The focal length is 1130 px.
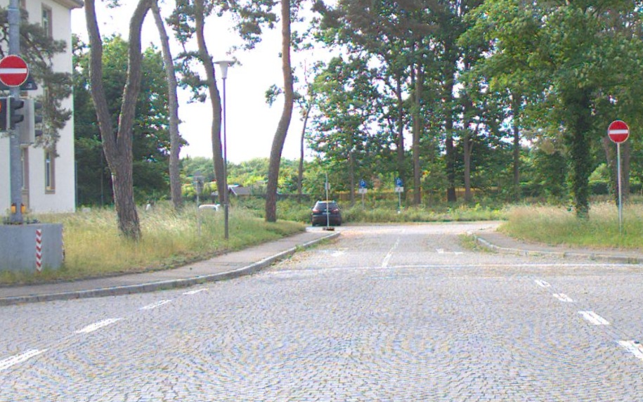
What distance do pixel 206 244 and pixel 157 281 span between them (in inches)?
387

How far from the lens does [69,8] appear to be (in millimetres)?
62786

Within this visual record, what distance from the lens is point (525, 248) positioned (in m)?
32.0

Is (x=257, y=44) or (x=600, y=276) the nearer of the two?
(x=600, y=276)

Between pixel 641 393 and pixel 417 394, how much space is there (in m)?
1.72

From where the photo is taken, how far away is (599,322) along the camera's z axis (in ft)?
42.9

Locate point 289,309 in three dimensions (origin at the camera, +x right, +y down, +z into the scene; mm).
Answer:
(-438, 1418, 15719)

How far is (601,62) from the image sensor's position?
105ft

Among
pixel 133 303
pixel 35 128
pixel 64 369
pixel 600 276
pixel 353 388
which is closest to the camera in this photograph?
pixel 353 388

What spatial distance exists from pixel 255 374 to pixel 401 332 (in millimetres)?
3079

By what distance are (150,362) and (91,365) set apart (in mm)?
545

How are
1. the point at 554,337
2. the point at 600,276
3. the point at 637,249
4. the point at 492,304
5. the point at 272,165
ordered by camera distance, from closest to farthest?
the point at 554,337 → the point at 492,304 → the point at 600,276 → the point at 637,249 → the point at 272,165

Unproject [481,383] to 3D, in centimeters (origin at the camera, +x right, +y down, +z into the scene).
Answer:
(129, 140, 907)

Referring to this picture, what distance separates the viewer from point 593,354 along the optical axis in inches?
420

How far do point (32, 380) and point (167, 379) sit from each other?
1196mm

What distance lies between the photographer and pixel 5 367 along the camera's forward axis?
11195 millimetres

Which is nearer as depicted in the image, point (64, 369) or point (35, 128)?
point (64, 369)

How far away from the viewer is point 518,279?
67.6 feet

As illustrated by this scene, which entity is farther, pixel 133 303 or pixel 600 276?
pixel 600 276

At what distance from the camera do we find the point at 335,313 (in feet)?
49.4

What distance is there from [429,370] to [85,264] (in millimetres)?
16295

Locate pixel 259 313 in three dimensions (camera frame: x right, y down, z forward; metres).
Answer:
(-0.81, 1.42, 15.26)

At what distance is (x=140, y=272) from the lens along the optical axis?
24747mm
